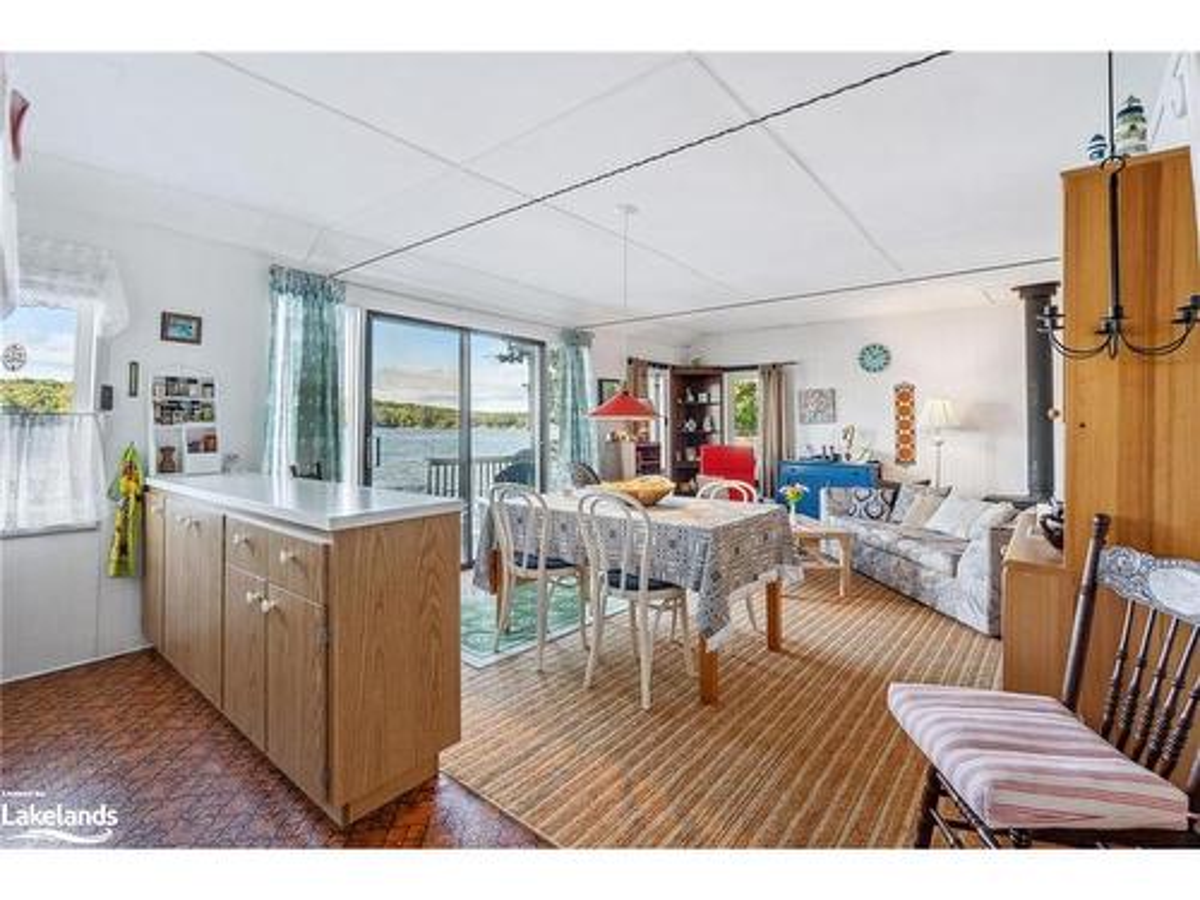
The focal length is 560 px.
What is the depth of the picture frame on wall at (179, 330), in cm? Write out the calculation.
Edges: (160, 328), (203, 328)
Actual span ≈ 24.4 cm
Span in pixels = 203 - 160 = 43 px
Depth = focal length * actual span / span in pixels = 560 * 24.4 / 43 = 317.8 cm
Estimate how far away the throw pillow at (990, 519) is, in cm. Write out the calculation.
Edges: (967, 536), (1018, 511)
Actual span ≈ 39.5 cm
Span in pixels = sqrt((1018 - 967)^2 + (536 - 511)^2) = 57 px
Depth = focal length * actual span / span in pixels = 560 * 39.5 / 57 = 388.1 cm
